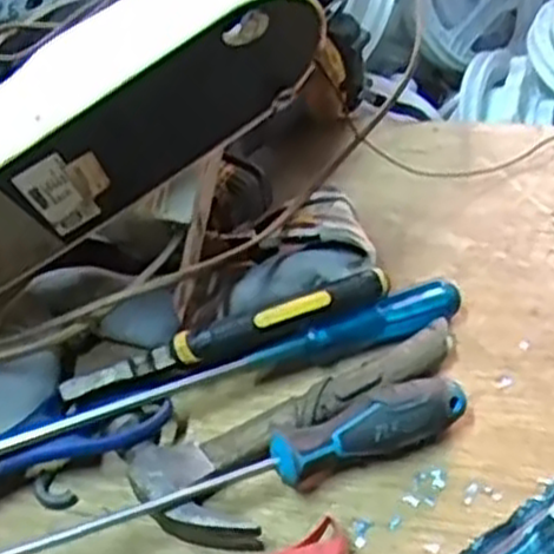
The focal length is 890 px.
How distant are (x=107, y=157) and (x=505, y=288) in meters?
0.28

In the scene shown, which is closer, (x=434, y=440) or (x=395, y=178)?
(x=434, y=440)

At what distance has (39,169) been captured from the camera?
42.5 cm

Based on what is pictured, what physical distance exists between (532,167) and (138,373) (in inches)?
13.31

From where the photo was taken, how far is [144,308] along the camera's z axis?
0.53 metres

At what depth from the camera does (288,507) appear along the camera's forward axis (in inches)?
18.43

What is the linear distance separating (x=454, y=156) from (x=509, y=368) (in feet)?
0.70

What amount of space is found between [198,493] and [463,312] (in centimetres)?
21.7

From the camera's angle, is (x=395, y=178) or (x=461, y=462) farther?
(x=395, y=178)

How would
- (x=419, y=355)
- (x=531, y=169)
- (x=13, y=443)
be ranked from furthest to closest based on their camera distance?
(x=531, y=169)
(x=419, y=355)
(x=13, y=443)

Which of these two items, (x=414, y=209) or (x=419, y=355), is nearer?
(x=419, y=355)

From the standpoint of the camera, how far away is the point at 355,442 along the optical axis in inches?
18.37

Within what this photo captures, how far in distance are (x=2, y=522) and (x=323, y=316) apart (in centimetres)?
21.1

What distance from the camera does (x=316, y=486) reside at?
18.71 inches

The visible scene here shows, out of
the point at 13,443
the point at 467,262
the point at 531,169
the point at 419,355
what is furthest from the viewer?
the point at 531,169

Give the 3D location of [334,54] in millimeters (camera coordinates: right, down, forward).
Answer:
(41, -160, 663)

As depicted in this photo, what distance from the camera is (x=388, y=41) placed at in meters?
0.84

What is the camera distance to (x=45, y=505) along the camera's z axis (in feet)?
1.54

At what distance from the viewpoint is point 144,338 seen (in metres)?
0.54

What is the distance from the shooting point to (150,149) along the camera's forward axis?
0.46 m

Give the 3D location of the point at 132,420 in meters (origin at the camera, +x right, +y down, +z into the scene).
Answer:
(-0.078, 0.078, 0.479)

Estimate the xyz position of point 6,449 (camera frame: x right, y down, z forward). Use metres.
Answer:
(-0.141, 0.090, 0.459)

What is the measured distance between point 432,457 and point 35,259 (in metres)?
0.24
